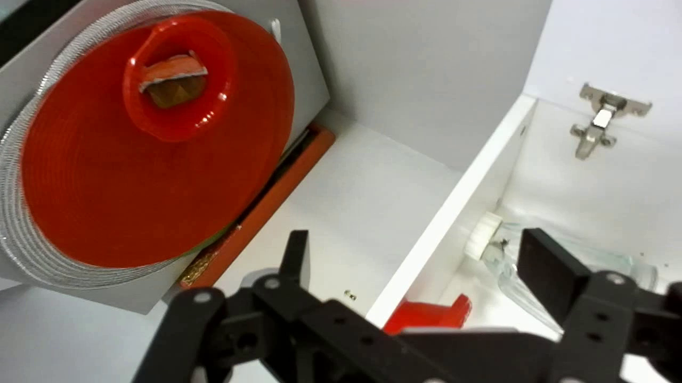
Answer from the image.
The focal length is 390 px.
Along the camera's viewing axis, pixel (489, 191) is fifty-two centimetres out.
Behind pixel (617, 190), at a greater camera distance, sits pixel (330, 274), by twenty-three centimetres.
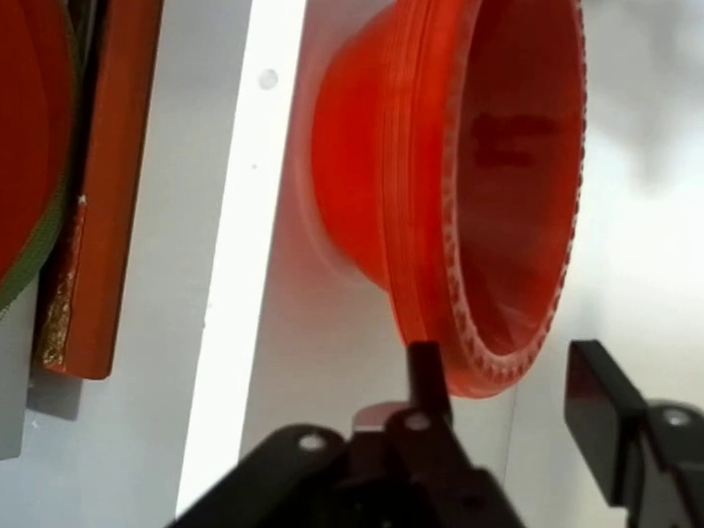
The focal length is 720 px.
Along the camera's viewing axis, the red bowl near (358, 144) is twenty centimetres out.
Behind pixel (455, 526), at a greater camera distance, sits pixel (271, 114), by twelve centimetres.
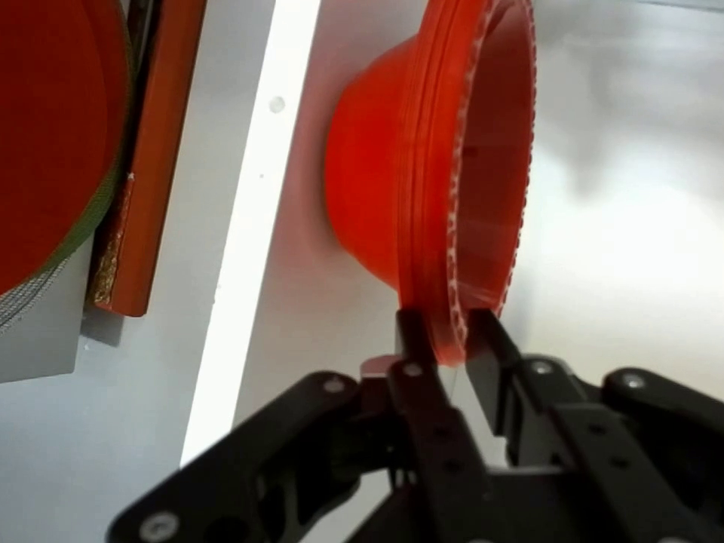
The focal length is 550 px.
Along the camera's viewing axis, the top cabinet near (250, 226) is twenty centimetres out.
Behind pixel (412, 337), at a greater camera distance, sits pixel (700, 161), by twenty-five centimetres.
